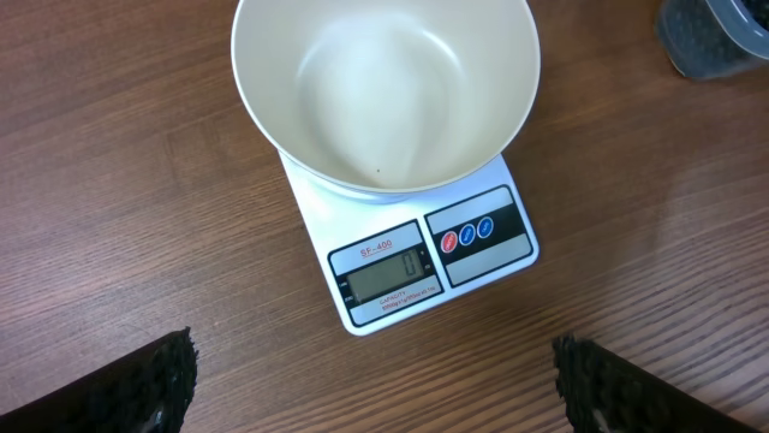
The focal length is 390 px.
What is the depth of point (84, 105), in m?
0.30
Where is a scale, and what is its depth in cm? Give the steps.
Position in the image: (415, 247)
Endpoints: (315, 247), (510, 175)
Apparent size = sqrt((510 - 315)^2 + (247 - 175)^2) = 208 px
True size: about 15.0 cm
Distance = focal length * true size / apparent size = 390 * 15.0 / 208 = 28.1 cm
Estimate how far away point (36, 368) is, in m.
0.26
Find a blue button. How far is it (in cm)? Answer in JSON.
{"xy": [487, 224], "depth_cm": 28.1}
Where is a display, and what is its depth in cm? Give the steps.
Position in the image: (397, 271)
Endpoints: (351, 290), (420, 261)
Apparent size = sqrt((420 - 351)^2 + (290 - 261)^2) = 75 px
True size: about 5.2 cm
Distance = focal length * true size / apparent size = 390 * 5.2 / 75 = 27.0 cm
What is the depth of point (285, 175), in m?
0.30
